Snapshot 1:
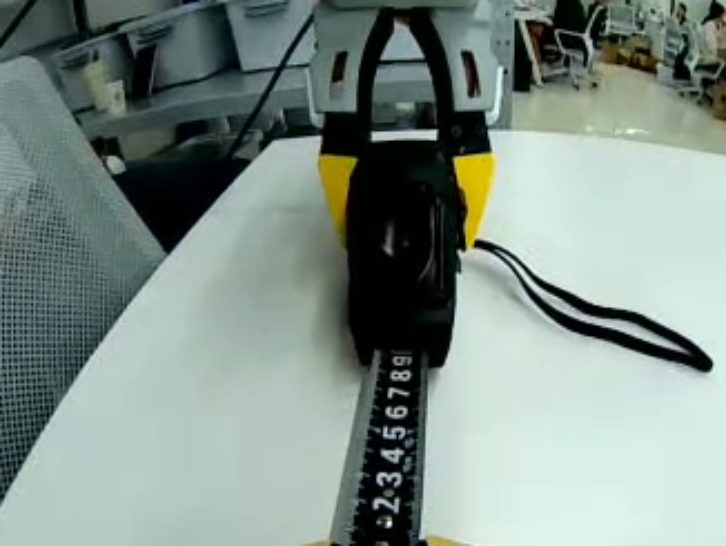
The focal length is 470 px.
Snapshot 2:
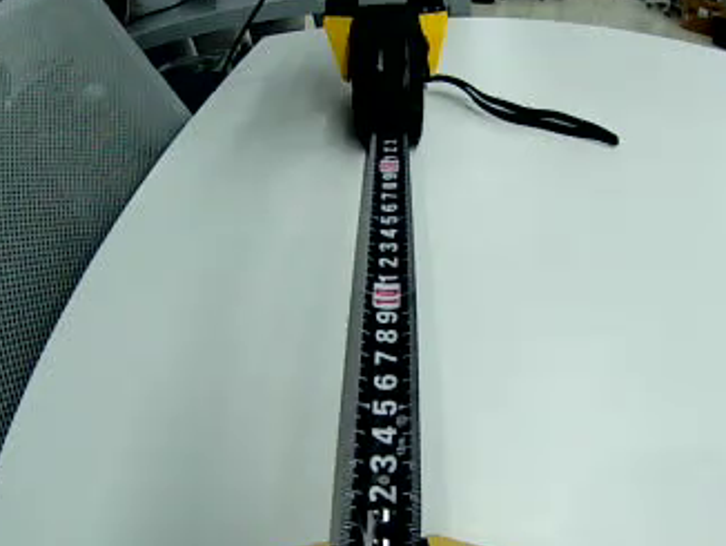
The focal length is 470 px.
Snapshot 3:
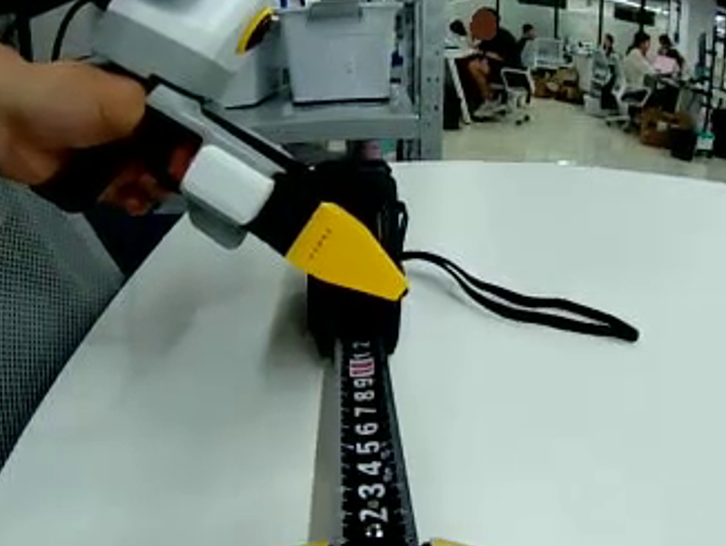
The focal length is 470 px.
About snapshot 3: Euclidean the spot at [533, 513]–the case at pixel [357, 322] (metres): 0.112
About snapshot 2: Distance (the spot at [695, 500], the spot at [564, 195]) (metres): 0.177
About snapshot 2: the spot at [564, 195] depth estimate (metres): 0.247
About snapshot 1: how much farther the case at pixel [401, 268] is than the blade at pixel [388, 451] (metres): 0.036
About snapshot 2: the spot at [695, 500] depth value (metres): 0.120
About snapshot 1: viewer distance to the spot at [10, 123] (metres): 0.231
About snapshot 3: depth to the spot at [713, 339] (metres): 0.230
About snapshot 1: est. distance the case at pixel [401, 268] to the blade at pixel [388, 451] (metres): 0.070
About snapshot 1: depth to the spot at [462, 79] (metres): 0.221
